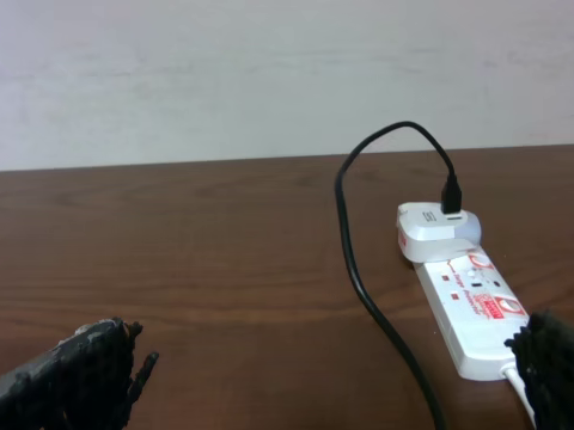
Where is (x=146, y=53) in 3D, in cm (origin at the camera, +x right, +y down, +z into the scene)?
(-19.6, -22.8, 55.8)

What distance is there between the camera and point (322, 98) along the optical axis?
583 millimetres

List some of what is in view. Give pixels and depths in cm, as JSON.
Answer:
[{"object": "socket", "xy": [471, 303], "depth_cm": 28.4}, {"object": "white adapter", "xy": [435, 227], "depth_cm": 32.2}]

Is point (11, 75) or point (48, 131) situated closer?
point (11, 75)

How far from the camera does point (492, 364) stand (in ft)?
0.822

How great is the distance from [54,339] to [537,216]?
0.493 m

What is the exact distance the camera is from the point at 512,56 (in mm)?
540

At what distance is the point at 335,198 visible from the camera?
495 mm

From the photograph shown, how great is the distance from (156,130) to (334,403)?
1.633ft

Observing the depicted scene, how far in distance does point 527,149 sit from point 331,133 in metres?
0.303

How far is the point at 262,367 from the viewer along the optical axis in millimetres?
291

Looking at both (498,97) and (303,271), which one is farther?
(498,97)

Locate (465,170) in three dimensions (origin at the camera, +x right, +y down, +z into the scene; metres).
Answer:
(0.254, -0.064, 0.530)

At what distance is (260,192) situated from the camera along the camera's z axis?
20.93 inches

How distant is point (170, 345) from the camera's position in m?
0.320

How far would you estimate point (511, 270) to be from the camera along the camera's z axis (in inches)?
13.60

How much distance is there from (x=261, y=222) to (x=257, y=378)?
21.4 cm

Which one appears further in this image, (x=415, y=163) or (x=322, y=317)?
(x=415, y=163)
